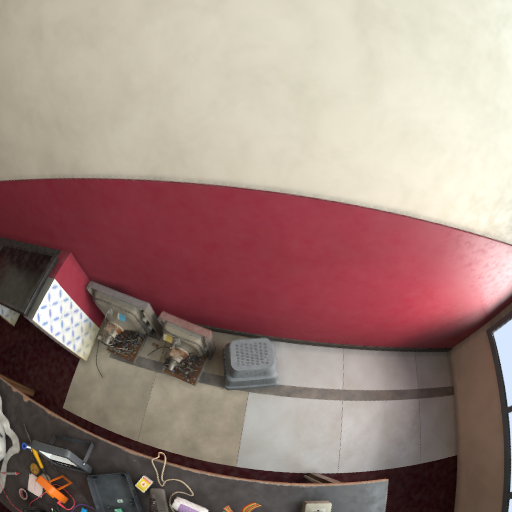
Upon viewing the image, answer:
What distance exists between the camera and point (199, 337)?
1.359m

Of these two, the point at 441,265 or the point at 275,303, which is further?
the point at 275,303

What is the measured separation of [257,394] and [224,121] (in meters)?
1.445

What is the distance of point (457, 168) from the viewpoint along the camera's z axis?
603 millimetres

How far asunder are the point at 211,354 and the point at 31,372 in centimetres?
145.0

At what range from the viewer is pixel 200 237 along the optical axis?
3.292ft

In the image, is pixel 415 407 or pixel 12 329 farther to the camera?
pixel 12 329

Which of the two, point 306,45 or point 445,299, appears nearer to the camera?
point 306,45

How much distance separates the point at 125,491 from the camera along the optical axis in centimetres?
49.3

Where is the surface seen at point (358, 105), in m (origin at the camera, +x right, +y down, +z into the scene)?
(0.262, -0.385, 0.551)

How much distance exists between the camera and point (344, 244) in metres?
0.919

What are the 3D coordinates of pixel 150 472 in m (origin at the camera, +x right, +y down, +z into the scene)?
(-0.326, 0.668, 0.555)

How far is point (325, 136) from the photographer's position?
2.091 feet

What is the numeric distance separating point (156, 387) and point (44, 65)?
171.8 centimetres

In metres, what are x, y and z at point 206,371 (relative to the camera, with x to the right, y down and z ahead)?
(-0.311, 0.726, 1.501)

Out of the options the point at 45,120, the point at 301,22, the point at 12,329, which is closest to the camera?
the point at 301,22

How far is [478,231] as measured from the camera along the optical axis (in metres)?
0.754

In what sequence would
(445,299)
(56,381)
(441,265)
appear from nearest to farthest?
(441,265) < (445,299) < (56,381)

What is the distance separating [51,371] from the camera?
1.331m

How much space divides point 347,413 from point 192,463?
0.981 metres

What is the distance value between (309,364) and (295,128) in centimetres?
142.1

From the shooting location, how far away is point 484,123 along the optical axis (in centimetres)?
46.8

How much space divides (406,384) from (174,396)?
1.555 m
